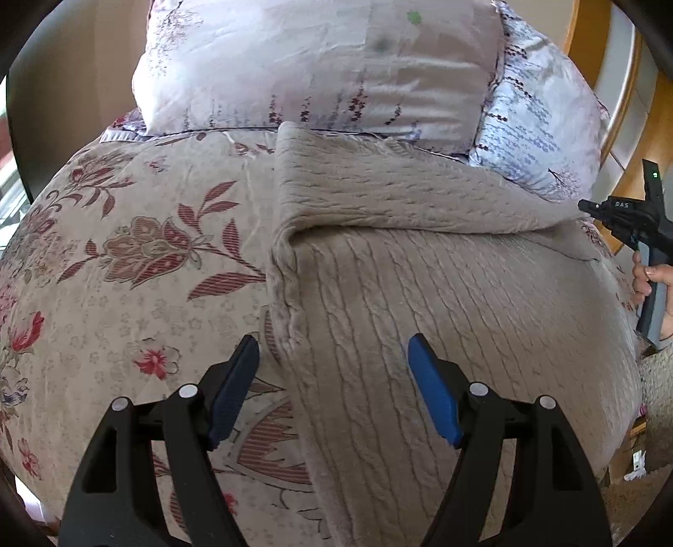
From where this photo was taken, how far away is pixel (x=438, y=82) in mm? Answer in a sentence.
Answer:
The depth is 263 millimeters.
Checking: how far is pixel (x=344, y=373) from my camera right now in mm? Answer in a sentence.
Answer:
Pixel (x=344, y=373) sits about 117 millimeters away.
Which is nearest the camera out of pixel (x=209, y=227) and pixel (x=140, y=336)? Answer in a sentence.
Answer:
Pretty sure it's pixel (x=140, y=336).
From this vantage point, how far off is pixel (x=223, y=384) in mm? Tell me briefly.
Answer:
Approximately 76 millimeters.
